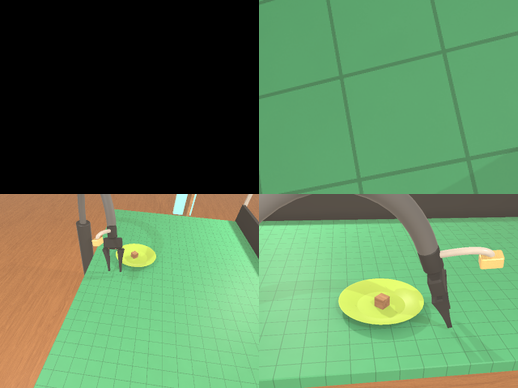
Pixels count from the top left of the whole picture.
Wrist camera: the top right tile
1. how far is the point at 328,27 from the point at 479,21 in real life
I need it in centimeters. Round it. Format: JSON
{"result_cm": 7}
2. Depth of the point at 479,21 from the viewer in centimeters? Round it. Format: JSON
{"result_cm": 18}
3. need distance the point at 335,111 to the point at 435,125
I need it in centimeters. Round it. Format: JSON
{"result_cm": 4}
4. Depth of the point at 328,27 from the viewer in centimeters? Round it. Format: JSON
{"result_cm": 19}
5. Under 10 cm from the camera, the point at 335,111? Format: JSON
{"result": false}
